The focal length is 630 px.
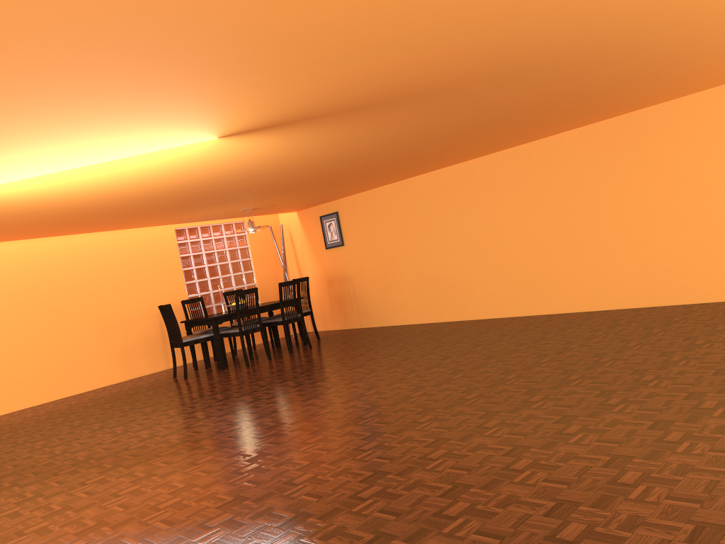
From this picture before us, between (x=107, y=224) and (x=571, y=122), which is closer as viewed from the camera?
(x=571, y=122)

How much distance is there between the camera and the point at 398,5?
2.13m

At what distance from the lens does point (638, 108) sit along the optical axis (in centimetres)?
530

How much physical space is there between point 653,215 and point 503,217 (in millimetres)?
1510

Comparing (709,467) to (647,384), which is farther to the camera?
(647,384)

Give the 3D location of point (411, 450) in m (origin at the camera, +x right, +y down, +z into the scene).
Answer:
(0.22, 0.81, 2.83)

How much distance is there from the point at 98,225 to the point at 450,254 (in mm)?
3742

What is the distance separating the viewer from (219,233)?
8455 mm

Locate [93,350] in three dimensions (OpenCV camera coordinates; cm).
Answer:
(-305, 89, 713)

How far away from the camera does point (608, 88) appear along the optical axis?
4.24 metres

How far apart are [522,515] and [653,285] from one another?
4.15 m

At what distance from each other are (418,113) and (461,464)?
7.30ft

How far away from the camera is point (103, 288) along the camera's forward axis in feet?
23.9

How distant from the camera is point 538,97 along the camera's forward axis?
4091mm

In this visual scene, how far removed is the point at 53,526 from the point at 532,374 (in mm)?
2689

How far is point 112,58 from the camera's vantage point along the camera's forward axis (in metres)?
2.13

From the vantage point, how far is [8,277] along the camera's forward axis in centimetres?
661

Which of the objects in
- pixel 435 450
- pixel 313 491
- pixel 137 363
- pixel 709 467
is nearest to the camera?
pixel 709 467

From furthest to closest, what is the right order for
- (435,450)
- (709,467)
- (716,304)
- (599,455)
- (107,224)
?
(107,224) → (716,304) → (435,450) → (599,455) → (709,467)

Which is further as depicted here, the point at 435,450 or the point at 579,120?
the point at 579,120

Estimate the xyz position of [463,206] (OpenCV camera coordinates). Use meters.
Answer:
(1.10, -0.71, 6.84)

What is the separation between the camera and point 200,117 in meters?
3.07

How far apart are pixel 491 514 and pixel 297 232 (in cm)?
713
